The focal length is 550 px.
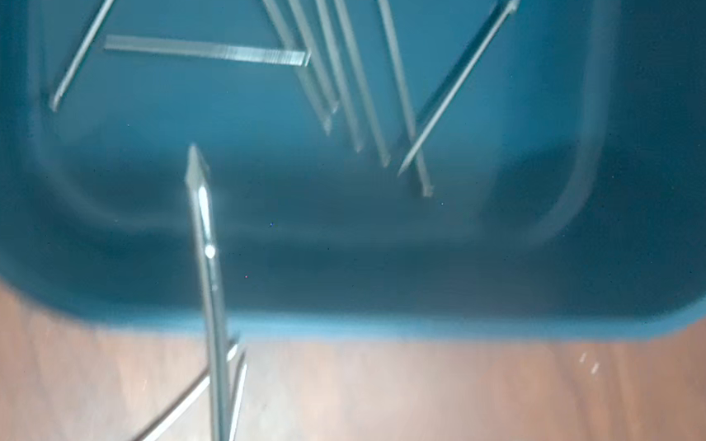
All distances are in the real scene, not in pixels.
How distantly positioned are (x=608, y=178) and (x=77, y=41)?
7.97 inches

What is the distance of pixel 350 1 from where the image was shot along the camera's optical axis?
20.1 centimetres

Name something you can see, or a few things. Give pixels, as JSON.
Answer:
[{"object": "held nail", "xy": [210, 280]}]

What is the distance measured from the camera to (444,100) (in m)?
0.219

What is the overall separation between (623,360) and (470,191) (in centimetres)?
10.5

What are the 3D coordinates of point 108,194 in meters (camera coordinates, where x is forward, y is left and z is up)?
(0.178, 0.085, 0.008)

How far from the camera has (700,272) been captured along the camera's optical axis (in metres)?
0.198

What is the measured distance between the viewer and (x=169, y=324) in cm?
13.1

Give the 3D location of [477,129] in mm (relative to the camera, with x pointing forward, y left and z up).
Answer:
(225, -44, 33)

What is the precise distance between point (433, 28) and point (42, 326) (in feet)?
0.575

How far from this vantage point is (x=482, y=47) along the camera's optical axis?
0.222 m

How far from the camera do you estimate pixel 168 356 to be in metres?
0.199

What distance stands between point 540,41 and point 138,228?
165 millimetres

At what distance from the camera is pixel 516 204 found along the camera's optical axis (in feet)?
0.777

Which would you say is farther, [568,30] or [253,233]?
[568,30]

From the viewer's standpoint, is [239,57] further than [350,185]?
No

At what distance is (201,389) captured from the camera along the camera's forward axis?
0.206 m
